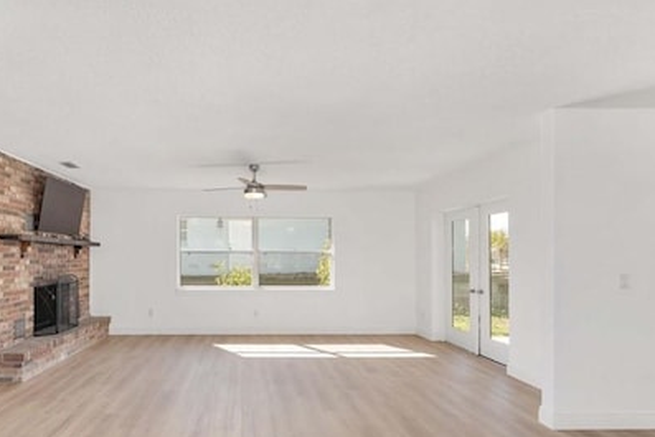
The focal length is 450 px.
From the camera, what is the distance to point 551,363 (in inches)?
155

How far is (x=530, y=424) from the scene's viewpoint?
390 cm

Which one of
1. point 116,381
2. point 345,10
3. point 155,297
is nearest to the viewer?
point 345,10

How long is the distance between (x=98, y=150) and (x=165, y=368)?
106 inches

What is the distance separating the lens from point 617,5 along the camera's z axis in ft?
7.98

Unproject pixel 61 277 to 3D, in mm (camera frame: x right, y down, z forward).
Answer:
(-3935, 871, 6113)

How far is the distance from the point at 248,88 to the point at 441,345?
5480mm

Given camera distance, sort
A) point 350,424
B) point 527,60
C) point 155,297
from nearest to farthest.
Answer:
point 527,60 < point 350,424 < point 155,297

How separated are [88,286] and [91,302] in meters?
0.32

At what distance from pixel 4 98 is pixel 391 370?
4.85 meters

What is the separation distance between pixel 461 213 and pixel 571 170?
3083 millimetres

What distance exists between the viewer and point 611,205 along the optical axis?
4.12m

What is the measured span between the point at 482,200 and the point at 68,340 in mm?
5820

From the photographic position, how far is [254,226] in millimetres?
8161

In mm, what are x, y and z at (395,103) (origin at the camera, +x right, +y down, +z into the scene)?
(471, -854, 3633)

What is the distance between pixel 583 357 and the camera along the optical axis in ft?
13.0

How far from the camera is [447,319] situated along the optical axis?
7.60 meters

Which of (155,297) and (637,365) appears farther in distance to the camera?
(155,297)

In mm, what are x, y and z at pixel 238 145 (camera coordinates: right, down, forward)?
(-959, -748, 4726)

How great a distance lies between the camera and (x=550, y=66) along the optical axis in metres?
3.13

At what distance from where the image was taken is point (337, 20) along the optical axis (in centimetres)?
233

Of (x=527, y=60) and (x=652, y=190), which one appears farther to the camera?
(x=652, y=190)

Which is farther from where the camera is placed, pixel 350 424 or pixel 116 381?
pixel 116 381
